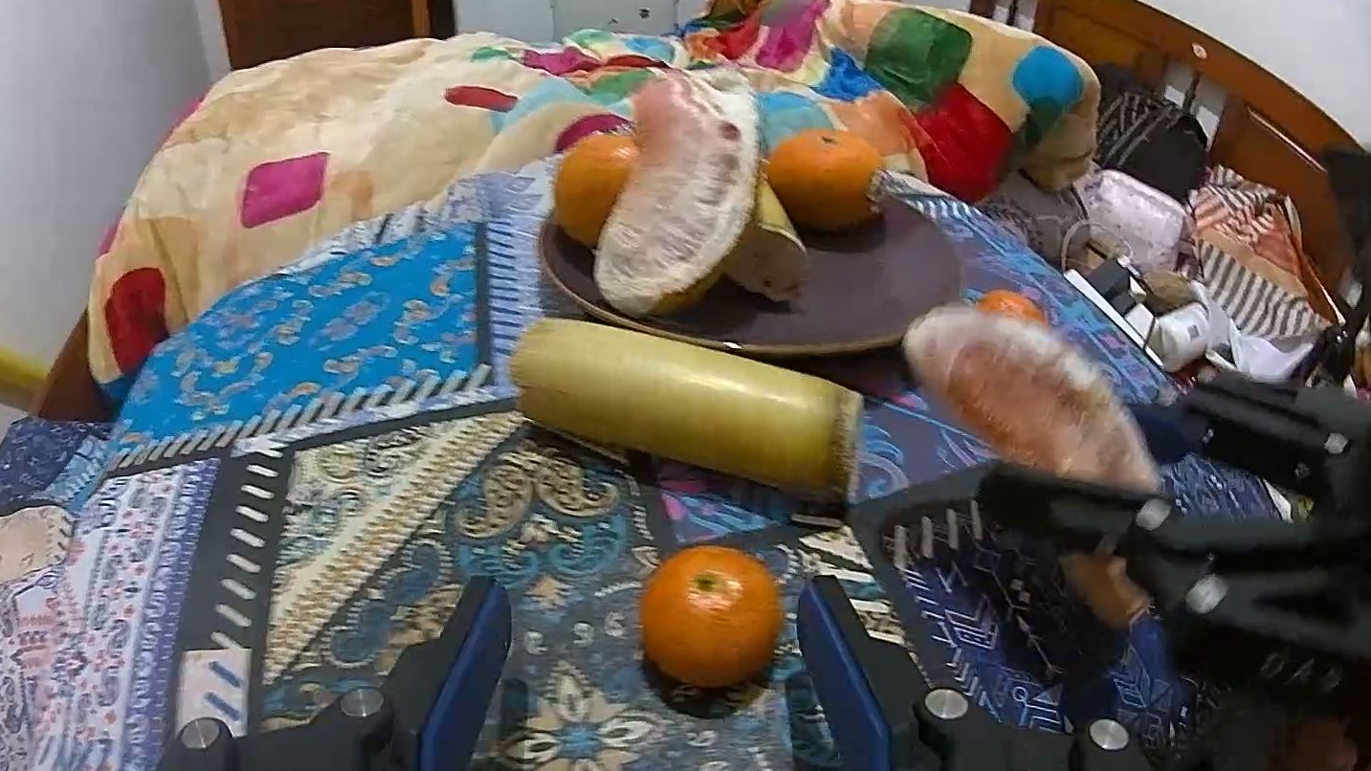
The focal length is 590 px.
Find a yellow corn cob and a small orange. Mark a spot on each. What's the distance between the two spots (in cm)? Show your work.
Yellow corn cob: pixel (685, 398), depth ≈ 16.7 cm
Small orange: pixel (708, 627), depth ≈ 12.1 cm
Offset across the image ≈ 5.2 cm
Depth offset = 16.7 − 12.1 = 4.6 cm
Straight-line distance = √(offset across the image² + depth offset²) = √(5.2² + 4.6²) = 6.9 cm
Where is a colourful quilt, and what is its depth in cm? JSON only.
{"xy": [425, 107], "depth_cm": 49.7}
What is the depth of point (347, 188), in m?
0.434
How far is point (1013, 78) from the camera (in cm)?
49.2
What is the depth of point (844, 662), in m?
0.086
